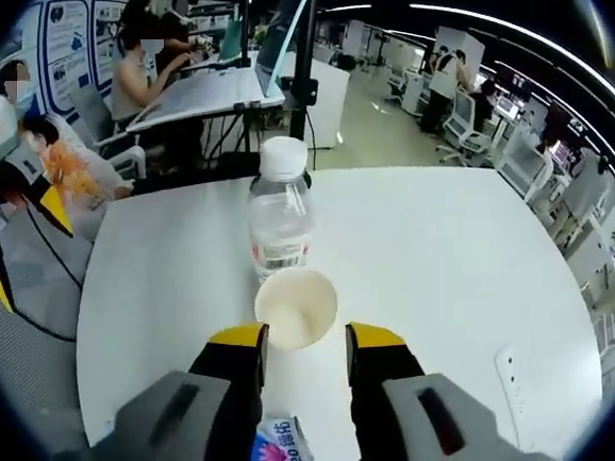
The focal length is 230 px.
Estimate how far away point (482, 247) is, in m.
0.338
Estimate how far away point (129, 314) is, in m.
0.202
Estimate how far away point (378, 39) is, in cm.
345.2
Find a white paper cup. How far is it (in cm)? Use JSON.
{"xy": [298, 319], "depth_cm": 23.3}
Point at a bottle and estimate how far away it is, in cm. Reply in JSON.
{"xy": [280, 208], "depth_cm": 16.3}
